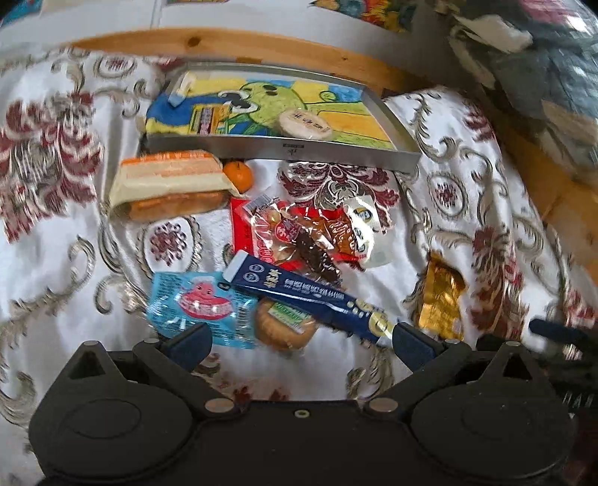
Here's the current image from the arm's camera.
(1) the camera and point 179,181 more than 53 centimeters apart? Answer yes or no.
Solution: no
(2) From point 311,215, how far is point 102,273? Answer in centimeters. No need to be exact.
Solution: roughly 21 centimeters
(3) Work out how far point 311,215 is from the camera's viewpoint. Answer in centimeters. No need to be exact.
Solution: roughly 29 centimeters
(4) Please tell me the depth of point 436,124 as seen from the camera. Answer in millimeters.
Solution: roughly 398 millimeters
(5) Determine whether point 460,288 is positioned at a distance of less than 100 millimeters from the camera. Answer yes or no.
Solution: no
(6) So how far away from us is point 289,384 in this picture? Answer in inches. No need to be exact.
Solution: roughly 7 inches
